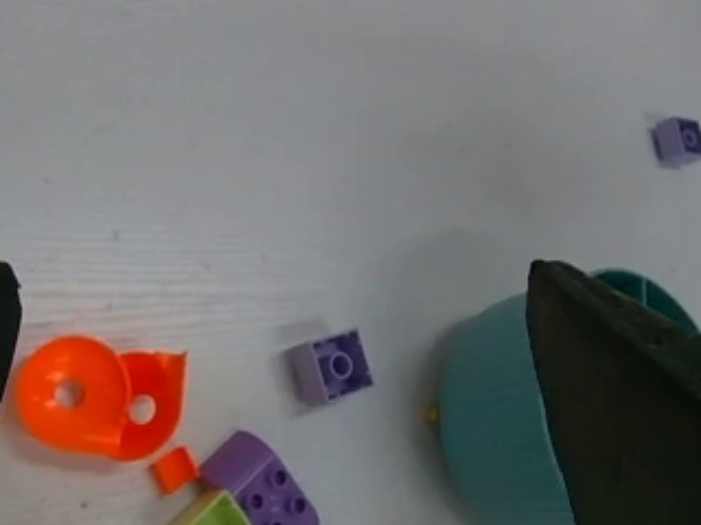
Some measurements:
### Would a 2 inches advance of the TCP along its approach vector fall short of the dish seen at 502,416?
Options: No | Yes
Yes

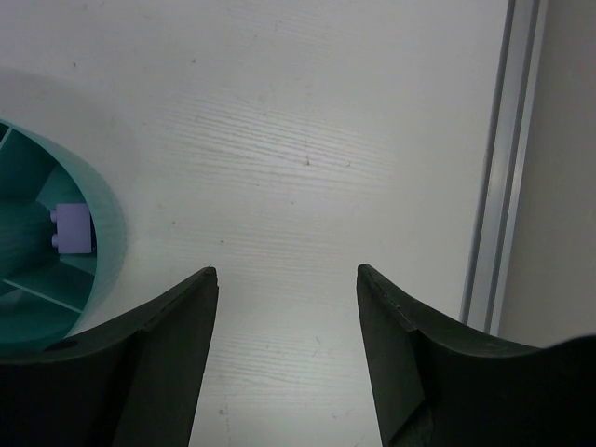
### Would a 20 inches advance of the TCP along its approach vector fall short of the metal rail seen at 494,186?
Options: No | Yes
No

